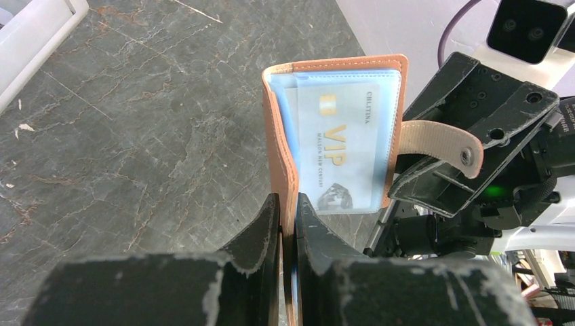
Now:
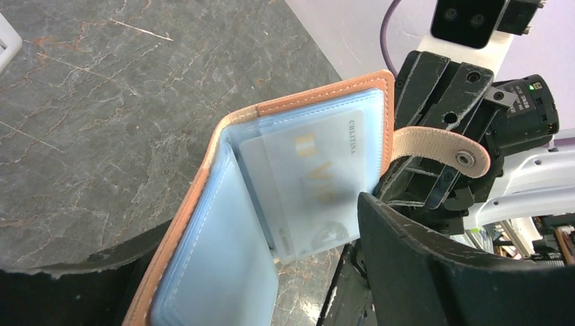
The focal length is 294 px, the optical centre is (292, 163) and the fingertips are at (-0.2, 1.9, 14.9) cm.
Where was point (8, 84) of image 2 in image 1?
[70, 48]
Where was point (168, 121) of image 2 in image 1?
[210, 102]
